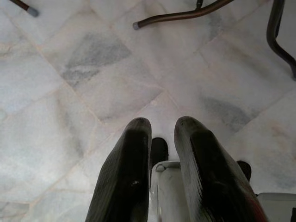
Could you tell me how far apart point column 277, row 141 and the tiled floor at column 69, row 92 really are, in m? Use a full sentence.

The distance from point column 277, row 141 to the tiled floor at column 69, row 92 is 0.764 m.

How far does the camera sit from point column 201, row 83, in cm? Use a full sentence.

The z-distance from the camera to point column 201, row 83 is 67.9 cm.

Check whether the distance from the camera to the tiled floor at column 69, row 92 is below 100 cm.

Yes.

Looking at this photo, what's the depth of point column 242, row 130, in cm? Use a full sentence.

The distance from the camera to point column 242, row 130 is 67.0 cm.

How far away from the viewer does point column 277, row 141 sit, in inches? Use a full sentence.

In camera coordinates, point column 277, row 141 has a depth of 26.4 in.

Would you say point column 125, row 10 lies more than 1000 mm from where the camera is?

No.

